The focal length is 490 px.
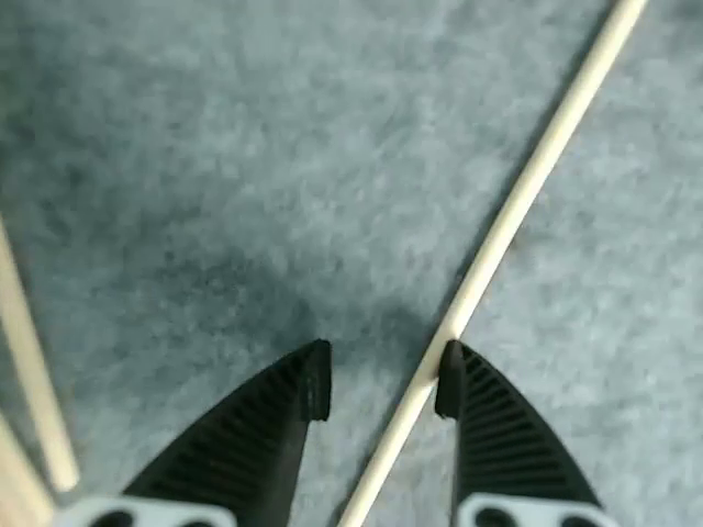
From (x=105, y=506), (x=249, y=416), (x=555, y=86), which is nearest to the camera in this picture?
(x=105, y=506)

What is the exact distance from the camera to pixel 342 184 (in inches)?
4.64

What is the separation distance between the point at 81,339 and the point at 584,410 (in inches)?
5.07

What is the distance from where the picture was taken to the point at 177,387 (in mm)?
125

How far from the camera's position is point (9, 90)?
0.366ft

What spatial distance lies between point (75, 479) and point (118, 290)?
0.051 m

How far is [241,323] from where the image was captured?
0.123 metres

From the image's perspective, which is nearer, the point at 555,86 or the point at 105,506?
the point at 105,506

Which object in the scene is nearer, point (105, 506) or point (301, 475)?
point (105, 506)

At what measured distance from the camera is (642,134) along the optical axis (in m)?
0.119

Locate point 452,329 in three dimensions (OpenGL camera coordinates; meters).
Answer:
(0.022, -0.017, -0.125)

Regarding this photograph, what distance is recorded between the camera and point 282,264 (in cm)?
12.1

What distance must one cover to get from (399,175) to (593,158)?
0.153ft

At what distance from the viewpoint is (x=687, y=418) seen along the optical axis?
5.20 inches

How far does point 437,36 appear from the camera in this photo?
11.3cm

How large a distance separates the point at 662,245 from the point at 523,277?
0.116 feet

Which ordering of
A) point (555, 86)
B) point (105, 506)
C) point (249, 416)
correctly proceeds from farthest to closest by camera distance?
point (555, 86) > point (249, 416) > point (105, 506)

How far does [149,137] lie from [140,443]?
7.6cm

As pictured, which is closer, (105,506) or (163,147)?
(105,506)

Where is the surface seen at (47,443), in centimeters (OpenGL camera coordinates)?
(-7.9, -4.5, -12.3)

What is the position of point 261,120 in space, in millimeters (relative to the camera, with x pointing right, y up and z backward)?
(-24, 33, -115)

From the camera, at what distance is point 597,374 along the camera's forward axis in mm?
129

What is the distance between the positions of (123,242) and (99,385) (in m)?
0.037
